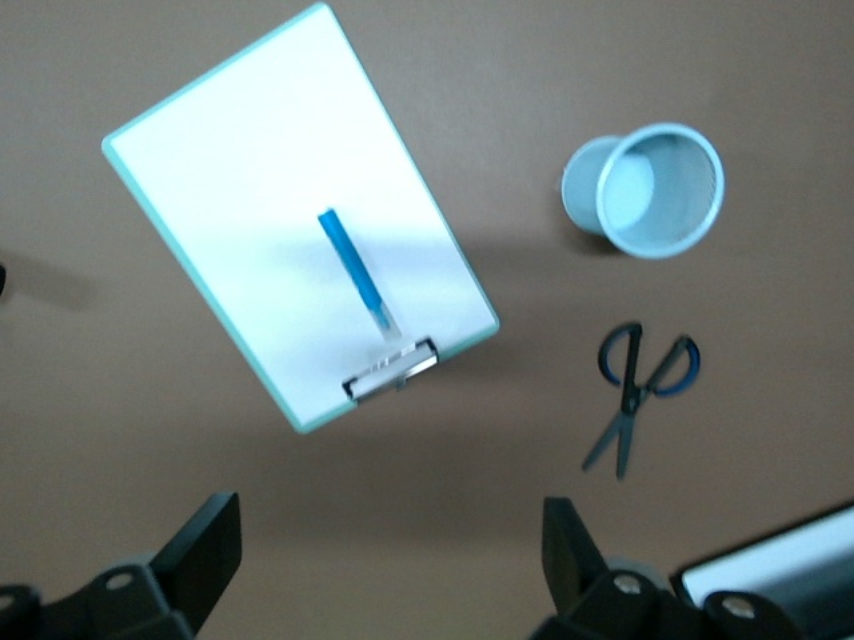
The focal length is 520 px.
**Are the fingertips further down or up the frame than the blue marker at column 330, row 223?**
down

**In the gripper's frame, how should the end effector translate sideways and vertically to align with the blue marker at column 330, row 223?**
left by 7.1 cm, then up by 11.1 cm

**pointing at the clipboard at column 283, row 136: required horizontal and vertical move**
left by 10.9 cm, then up by 18.3 cm

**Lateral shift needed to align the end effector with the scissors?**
right by 21.3 cm

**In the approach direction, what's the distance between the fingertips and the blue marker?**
about 28.7 cm

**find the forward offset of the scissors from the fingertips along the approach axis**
about 33.0 cm

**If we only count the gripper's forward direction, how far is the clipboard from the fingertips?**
about 29.0 cm

